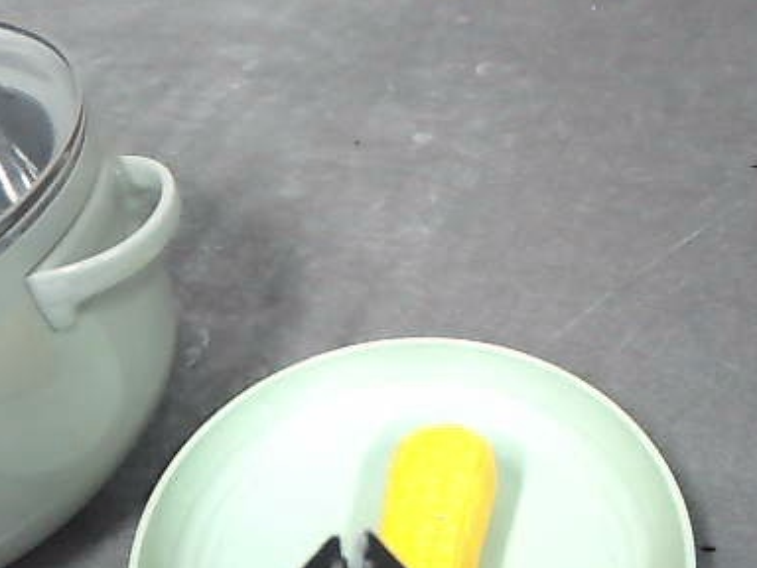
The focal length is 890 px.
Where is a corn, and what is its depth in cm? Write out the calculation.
Position in the image: (436, 517)
Endpoints: (383, 507), (485, 529)
Span in pixels = sqrt((485 - 383)^2 + (529 - 507)^2) = 104 px
Actual span ≈ 3.7 cm
Depth = focal length * actual span / span in pixels = 890 * 3.7 / 104 = 31.7 cm
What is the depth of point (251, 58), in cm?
64.4
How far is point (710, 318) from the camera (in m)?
0.405
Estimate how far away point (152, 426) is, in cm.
41.0
